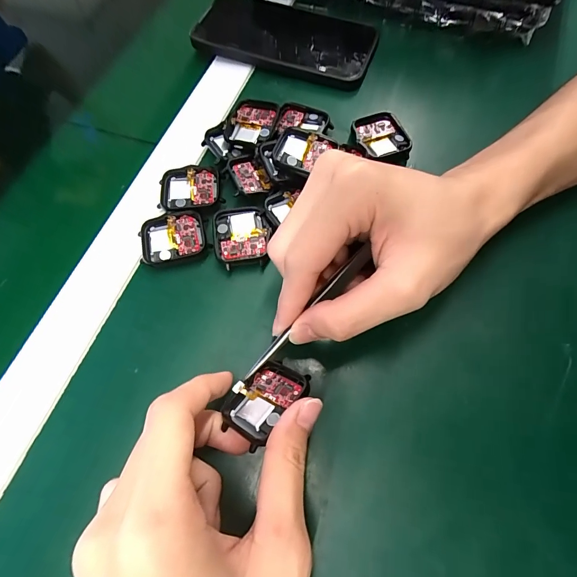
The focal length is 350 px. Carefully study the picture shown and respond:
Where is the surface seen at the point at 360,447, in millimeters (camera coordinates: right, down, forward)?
(40, 89, 197)

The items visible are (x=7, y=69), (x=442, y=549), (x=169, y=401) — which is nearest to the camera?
(x=169, y=401)

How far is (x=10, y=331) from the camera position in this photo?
0.82 metres

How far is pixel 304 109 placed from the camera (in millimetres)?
284

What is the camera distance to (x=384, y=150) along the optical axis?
0.27 m

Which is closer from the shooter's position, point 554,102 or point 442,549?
point 442,549

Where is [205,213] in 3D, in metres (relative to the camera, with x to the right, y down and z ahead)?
(-0.059, -0.054, 0.251)

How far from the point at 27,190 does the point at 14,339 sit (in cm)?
53.7

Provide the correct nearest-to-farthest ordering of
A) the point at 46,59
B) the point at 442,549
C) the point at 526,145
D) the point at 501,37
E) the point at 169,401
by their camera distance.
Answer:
the point at 169,401, the point at 442,549, the point at 526,145, the point at 501,37, the point at 46,59

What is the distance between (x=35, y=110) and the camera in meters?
1.08

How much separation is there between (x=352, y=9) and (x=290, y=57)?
0.298 ft

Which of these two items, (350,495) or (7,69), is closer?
(350,495)

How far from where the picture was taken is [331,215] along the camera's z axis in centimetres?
16.4

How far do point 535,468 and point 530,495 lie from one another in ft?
0.04

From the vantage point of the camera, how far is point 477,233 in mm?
186

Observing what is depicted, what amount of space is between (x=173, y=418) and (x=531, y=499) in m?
0.18

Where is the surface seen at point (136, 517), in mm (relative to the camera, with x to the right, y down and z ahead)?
(-51, 77, 118)

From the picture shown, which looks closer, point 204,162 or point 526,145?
point 526,145

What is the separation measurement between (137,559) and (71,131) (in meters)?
1.39

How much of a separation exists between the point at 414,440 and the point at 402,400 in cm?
2.2

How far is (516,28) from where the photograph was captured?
30.2 cm

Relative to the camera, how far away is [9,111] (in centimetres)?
102.5

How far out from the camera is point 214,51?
1.051 feet
